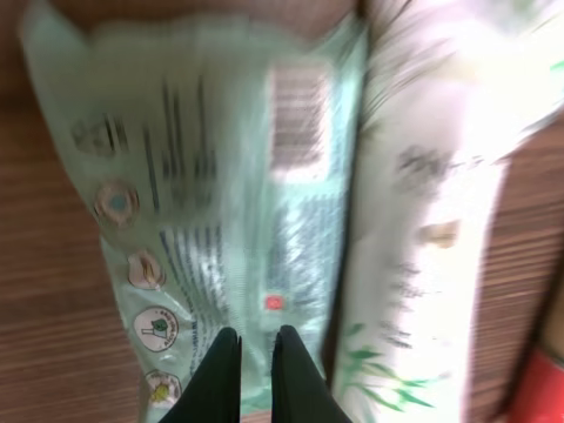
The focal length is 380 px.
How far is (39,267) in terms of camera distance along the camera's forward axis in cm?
12.3

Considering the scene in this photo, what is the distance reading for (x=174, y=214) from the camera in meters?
0.110

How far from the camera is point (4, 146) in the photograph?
105 millimetres

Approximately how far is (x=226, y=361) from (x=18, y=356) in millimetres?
111

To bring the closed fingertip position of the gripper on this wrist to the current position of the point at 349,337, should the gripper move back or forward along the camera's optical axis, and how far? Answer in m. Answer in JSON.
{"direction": "forward", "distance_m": 0.032}

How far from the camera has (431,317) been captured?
10.6 cm

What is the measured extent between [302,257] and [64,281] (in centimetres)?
8.3

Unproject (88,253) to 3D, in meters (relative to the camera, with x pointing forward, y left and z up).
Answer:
(0.124, 0.066, -0.014)

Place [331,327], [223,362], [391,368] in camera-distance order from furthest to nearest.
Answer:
[331,327] → [391,368] → [223,362]

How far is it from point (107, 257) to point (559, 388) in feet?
0.644

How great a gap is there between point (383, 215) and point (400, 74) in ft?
0.116

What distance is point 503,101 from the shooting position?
8.7cm

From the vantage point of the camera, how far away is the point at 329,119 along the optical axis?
10.3 centimetres

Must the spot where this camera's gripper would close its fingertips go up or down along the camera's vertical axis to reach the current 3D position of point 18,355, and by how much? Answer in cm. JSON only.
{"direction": "down", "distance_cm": 2.1}

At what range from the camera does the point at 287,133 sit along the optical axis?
10.2cm

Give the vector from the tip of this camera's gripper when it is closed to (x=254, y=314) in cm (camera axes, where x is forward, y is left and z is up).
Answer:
(3.1, 0.1, 0.0)

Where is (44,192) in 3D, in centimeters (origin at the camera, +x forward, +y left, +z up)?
(11.3, 7.4, 0.6)

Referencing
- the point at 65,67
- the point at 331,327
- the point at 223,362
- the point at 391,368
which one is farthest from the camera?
the point at 331,327

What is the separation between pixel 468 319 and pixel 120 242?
0.108m

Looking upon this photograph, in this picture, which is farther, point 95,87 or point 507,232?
point 507,232

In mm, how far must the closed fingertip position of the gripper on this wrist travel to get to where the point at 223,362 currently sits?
22

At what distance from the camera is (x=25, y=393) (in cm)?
14.3

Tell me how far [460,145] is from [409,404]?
0.079 meters

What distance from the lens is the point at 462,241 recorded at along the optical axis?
101mm

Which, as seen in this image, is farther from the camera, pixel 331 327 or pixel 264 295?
pixel 331 327

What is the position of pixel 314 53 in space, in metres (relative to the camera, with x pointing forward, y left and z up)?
(0.104, -0.008, 0.043)

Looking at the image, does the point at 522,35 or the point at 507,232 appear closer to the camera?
the point at 522,35
